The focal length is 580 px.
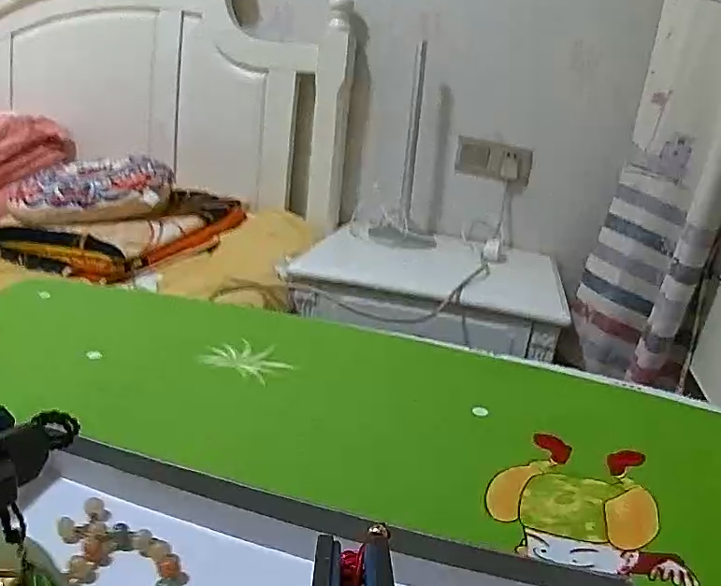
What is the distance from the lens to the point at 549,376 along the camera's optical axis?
416 millimetres

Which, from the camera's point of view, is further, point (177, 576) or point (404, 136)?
point (404, 136)

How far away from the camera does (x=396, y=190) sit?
1388 millimetres

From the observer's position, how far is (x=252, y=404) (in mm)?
346

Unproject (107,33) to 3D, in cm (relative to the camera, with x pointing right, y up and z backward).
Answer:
(-67.2, 74.9, -137.1)

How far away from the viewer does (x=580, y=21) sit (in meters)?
1.146

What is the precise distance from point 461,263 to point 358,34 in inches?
23.80

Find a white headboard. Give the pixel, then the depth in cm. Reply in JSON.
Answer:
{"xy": [149, 50], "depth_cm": 137.0}

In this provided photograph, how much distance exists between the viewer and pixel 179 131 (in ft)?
4.696

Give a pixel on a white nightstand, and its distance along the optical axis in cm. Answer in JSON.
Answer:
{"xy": [438, 284], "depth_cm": 105.9}

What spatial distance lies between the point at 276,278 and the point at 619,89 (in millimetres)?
875

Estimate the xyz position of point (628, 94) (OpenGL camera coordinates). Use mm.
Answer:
(601, 480, -1171)

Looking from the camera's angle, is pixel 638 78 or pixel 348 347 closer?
pixel 348 347

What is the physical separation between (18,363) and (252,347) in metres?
0.178

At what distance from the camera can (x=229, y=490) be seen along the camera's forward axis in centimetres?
22.9

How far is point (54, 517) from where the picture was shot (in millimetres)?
230

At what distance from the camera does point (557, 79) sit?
1209 mm

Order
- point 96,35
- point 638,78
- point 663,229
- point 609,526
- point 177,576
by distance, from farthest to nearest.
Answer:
point 96,35, point 638,78, point 663,229, point 609,526, point 177,576

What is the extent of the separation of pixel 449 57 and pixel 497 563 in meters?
1.247

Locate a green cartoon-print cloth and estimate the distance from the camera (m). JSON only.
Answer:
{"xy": [438, 394], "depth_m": 0.376}
